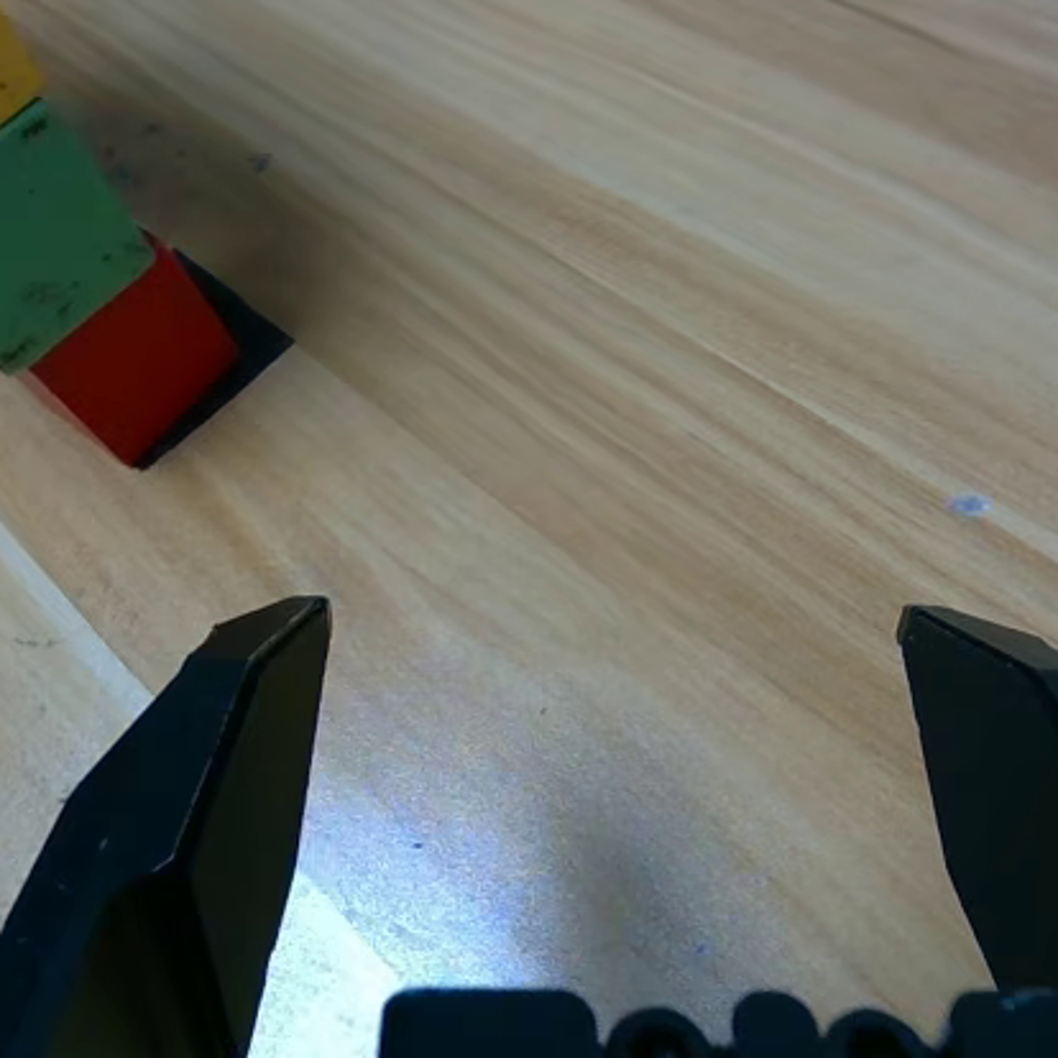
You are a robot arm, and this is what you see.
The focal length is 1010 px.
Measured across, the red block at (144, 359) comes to 4 cm.
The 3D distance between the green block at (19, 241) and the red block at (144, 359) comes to 4 cm.
